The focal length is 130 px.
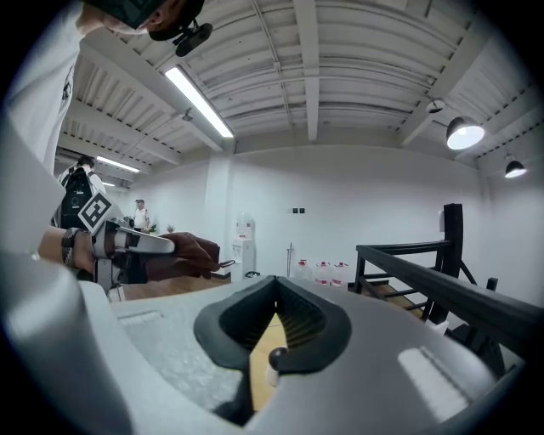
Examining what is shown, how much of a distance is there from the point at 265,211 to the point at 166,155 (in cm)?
262.0

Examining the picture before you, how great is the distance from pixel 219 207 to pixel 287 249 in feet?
4.410

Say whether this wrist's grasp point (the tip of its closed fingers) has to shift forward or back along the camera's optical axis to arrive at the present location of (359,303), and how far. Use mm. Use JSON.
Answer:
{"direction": "back", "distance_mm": 50}

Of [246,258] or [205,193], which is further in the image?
[205,193]

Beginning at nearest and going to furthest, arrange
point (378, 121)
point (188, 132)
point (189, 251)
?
point (189, 251) → point (378, 121) → point (188, 132)

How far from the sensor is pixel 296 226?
1972mm

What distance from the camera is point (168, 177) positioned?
2.655m

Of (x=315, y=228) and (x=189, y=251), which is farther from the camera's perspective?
(x=315, y=228)

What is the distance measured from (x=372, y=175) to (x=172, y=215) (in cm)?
406.5

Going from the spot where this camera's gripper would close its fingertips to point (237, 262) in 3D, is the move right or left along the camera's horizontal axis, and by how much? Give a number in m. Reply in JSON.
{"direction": "left", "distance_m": 0.584}

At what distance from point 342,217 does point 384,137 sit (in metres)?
1.645

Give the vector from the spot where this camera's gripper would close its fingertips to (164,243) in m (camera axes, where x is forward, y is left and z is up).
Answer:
(0.062, 0.175, 0.006)

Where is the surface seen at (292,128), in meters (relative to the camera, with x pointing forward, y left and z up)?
(1.952, -0.298, 1.476)

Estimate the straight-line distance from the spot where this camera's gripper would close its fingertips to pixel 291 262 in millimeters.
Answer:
1976

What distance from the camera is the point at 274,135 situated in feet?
6.850

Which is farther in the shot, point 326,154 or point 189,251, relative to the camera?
point 326,154

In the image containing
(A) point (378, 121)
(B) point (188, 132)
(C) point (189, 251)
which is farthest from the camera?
(B) point (188, 132)

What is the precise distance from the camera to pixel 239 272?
1.857 m

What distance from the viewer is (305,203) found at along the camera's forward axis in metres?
1.955

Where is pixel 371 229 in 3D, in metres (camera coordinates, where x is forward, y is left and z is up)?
(1.651, -1.445, -0.231)

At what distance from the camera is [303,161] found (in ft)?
6.502

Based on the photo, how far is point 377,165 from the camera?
166.6cm

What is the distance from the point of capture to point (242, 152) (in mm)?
2226

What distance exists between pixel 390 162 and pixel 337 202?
46.94 inches

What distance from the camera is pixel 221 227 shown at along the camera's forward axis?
2078 mm

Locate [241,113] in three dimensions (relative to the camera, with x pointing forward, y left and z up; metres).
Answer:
(1.620, 0.511, 1.539)

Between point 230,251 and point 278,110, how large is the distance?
7.771 ft
